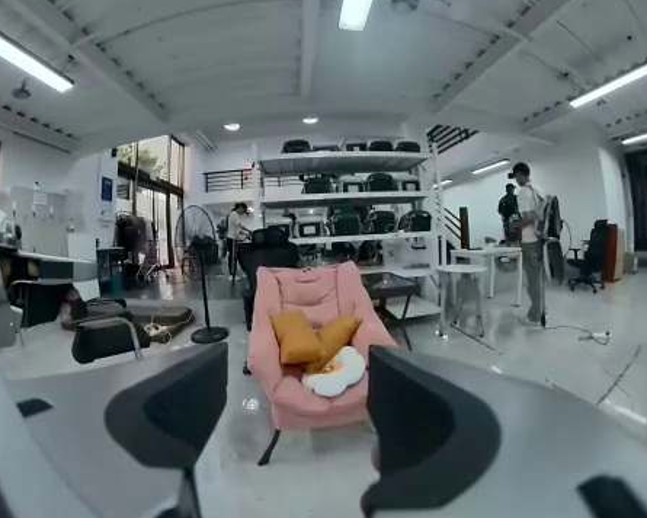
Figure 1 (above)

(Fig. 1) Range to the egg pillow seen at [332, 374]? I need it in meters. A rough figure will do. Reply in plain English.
The depth is 0.9 meters.
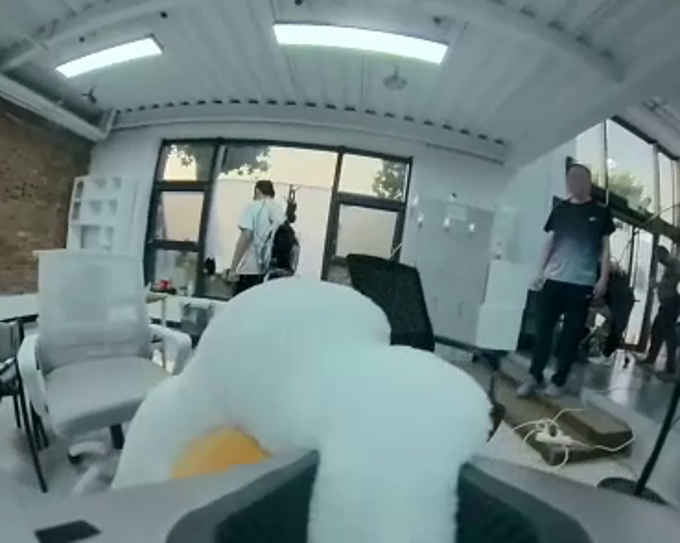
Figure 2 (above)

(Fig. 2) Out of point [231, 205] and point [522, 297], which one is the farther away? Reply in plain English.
Point [231, 205] sits farther back.
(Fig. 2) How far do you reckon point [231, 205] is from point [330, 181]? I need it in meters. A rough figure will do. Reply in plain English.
It comes to 1.4 meters.
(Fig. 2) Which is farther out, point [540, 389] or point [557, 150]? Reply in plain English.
Point [557, 150] is farther.
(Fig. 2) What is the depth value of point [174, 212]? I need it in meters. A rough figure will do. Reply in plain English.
3.8 meters.
